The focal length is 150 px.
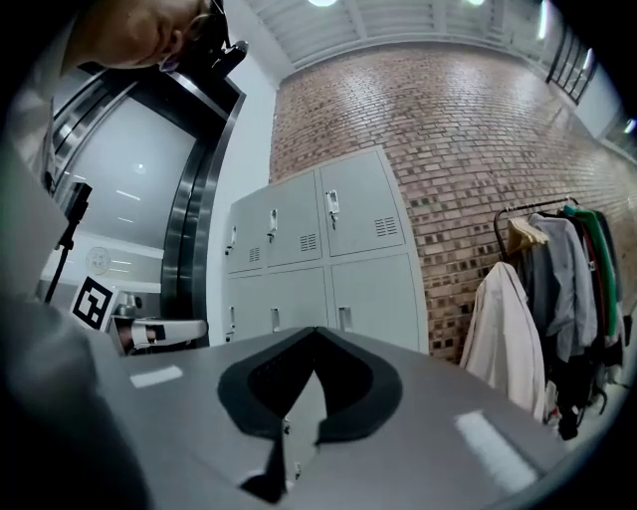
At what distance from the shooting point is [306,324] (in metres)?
0.560

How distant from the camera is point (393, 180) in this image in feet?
1.668
